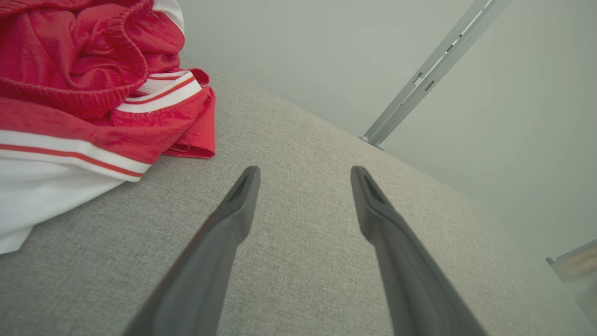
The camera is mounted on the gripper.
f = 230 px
further back: the point at column 383, row 46 or the point at column 345, row 170: point at column 383, row 46
depth at the point at column 481, row 131 (centimetres): 75.9
the point at column 107, row 219 distance from viewpoint (centimetres): 15.9
the point at column 279, row 252 camera distance (centimetres): 20.1
the point at column 137, row 235 camera depth (centimetres): 16.1
